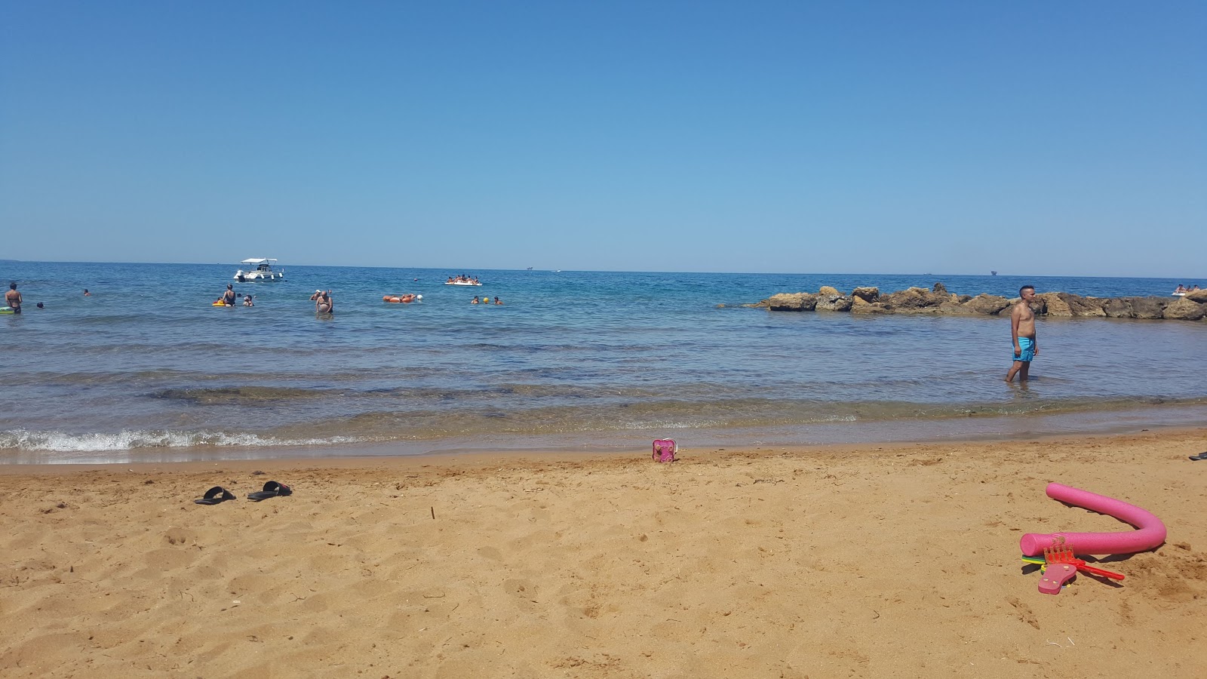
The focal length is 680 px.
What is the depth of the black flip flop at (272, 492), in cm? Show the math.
Opposite edges: (246, 497), (291, 489)
Physical size ≈ 38.6 cm
Size in pixels = √((291 - 246)² + (497 - 489)²) = 46 px
Depth = focal length × physical size / size in pixels = 680 × 38.6 / 46 = 570.6 cm
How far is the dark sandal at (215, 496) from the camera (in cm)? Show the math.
Opposite edges: (194, 502), (232, 493)
Physical size ≈ 32.2 cm
Size in pixels = √((232 - 194)² + (502 - 493)²) = 39 px
Depth = focal length × physical size / size in pixels = 680 × 32.2 / 39 = 561.4 cm
